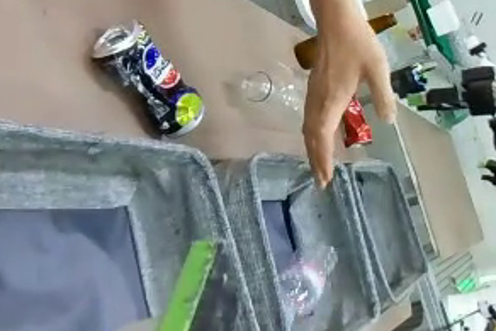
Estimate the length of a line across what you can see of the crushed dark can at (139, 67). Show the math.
Real span ≈ 13.2 cm
Opposite edges: (106, 30), (194, 127)
Span in pixels = sqrt((194 - 106)^2 + (127 - 30)^2) = 131 px
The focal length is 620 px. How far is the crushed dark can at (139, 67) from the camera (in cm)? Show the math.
Distance = focal length * real span / span in pixels = 620 * 13.2 / 131 = 62.5 cm
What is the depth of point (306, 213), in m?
0.83
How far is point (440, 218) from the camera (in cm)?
221.0
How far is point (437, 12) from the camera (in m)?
2.56
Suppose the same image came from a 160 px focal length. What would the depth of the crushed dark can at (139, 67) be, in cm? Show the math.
Distance = focal length * real span / span in pixels = 160 * 13.2 / 131 = 16.1 cm
